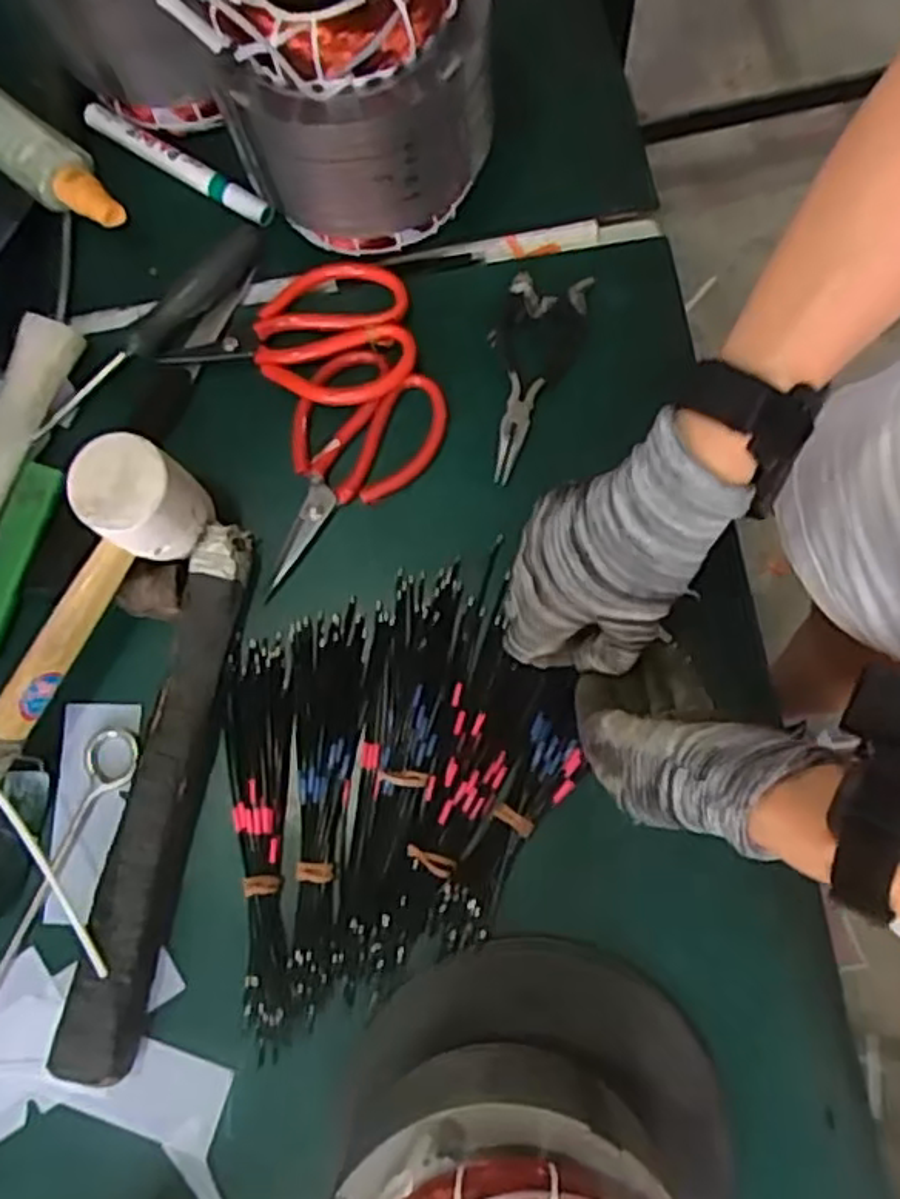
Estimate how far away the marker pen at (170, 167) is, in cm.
55.3
